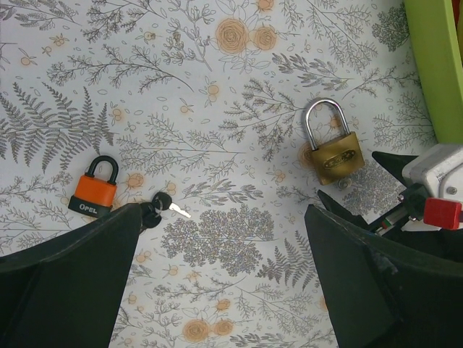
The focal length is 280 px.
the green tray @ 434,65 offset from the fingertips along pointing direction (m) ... 0.24
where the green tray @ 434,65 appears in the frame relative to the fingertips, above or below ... above
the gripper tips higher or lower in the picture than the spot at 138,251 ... higher
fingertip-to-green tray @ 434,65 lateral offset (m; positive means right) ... 0.25
